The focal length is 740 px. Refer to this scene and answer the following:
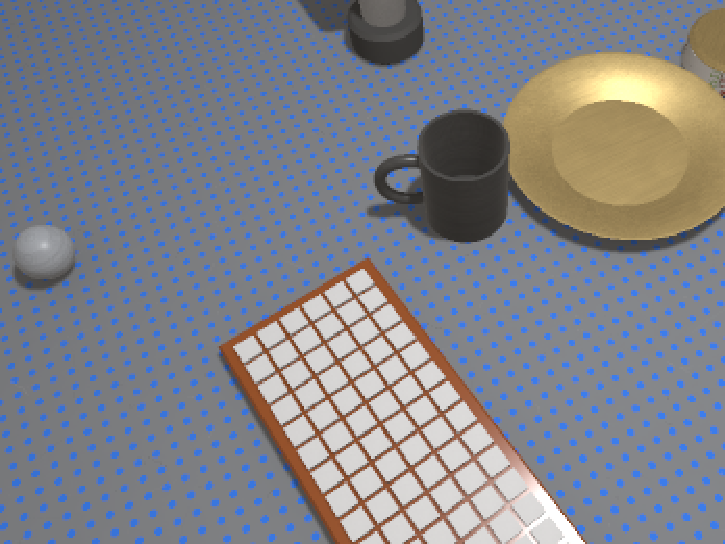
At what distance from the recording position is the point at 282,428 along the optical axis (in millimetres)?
521

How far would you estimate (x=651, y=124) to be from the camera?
2.038 feet

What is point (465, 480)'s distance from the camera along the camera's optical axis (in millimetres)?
479

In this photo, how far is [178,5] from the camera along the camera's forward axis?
785mm

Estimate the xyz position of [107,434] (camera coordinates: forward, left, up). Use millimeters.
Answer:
(555, 178, -116)

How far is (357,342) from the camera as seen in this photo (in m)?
0.546

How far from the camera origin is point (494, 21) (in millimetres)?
716

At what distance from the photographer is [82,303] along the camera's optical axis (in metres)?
0.615

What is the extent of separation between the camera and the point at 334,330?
550 mm

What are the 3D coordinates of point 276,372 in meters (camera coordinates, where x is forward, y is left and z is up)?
(0.543, 0.060, -0.072)

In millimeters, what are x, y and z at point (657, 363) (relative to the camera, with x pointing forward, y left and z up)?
(515, -215, -68)

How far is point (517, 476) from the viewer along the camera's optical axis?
0.475 metres

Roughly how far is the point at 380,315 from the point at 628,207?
0.222 m
